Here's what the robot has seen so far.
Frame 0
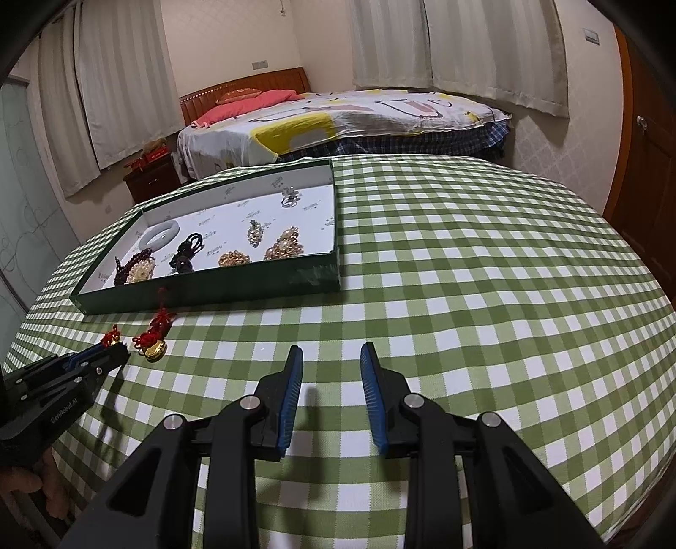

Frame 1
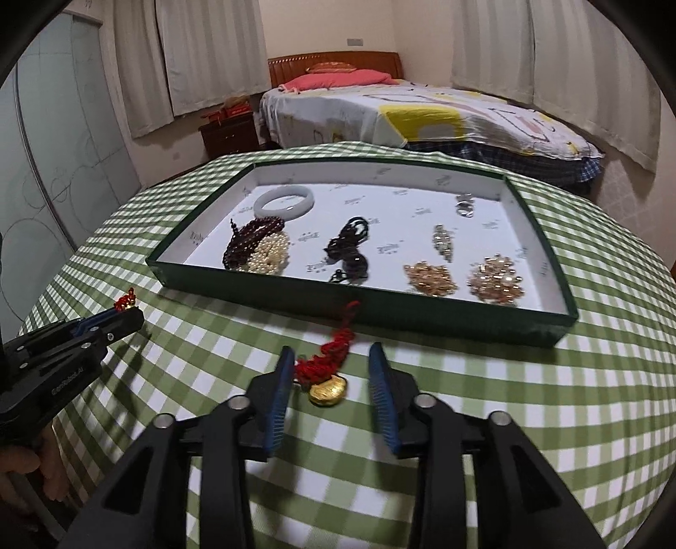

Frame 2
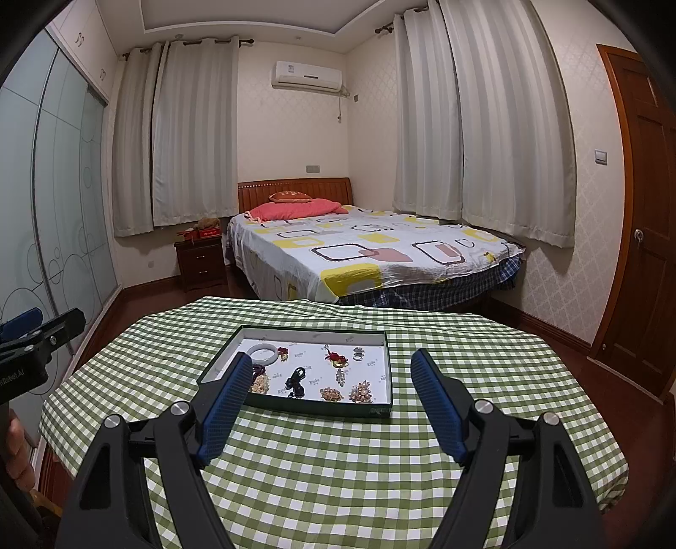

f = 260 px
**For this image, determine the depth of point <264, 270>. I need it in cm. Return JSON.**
{"value_cm": 135.6}

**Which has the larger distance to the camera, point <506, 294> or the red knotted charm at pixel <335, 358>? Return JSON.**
{"value": "point <506, 294>"}

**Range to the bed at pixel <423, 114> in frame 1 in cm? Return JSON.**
{"value_cm": 44.6}

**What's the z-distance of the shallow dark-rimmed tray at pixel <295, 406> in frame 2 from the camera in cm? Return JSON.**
{"value_cm": 37.2}

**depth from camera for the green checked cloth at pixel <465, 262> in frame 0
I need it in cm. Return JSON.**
{"value_cm": 19.3}

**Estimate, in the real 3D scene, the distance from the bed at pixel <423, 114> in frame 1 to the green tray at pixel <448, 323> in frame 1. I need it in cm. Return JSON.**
{"value_cm": 52.5}

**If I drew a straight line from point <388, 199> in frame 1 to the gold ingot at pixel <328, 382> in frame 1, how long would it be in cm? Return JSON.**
{"value_cm": 21.0}

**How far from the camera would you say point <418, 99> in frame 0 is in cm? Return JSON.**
{"value_cm": 92.6}

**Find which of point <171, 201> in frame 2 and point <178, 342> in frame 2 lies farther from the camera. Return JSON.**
{"value": "point <171, 201> in frame 2"}

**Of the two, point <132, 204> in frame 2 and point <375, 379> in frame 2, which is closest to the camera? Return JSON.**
{"value": "point <375, 379> in frame 2"}

